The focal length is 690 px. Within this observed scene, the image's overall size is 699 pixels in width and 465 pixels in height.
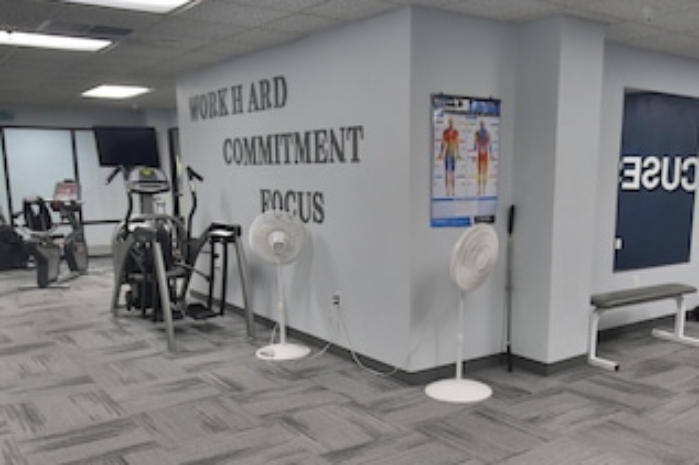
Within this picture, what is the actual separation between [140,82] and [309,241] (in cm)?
377

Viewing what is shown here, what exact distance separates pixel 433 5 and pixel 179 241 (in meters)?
3.45

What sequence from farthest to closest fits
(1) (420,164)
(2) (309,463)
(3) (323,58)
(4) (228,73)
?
1. (4) (228,73)
2. (3) (323,58)
3. (1) (420,164)
4. (2) (309,463)

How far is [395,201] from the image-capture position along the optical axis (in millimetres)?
4667

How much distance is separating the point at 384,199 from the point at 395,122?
0.53m

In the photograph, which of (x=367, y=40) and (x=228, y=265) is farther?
(x=228, y=265)

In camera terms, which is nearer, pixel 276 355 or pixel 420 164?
pixel 420 164

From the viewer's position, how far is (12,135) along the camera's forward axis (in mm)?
11395

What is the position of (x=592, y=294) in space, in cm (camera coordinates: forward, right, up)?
(543, 200, -51)

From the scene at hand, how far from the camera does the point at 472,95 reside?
473 cm

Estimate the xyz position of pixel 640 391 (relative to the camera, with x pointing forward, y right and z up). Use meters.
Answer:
(4.39, 1.98, -1.07)

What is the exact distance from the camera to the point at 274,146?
6.08 m

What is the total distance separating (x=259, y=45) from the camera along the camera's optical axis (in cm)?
590

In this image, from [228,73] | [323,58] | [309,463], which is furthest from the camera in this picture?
[228,73]

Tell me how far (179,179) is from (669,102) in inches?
278

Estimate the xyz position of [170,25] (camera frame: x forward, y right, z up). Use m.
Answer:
(5.16, -1.22, 1.42)

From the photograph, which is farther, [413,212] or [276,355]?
[276,355]

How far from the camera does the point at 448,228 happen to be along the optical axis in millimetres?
4716

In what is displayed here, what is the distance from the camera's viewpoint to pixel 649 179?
5933mm

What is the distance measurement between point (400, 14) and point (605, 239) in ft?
8.54

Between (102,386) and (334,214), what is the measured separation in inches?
80.6

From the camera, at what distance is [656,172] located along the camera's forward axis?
5964mm

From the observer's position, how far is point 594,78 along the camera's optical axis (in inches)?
188
